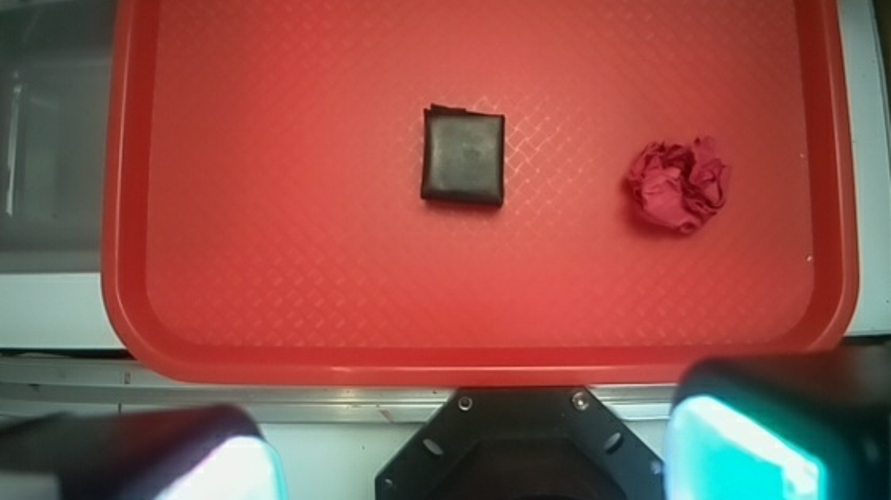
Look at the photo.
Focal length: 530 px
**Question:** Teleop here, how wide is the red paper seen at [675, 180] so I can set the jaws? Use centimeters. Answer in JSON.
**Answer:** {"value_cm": 4.5}

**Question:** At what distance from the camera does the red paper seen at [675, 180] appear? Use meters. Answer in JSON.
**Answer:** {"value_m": 0.252}

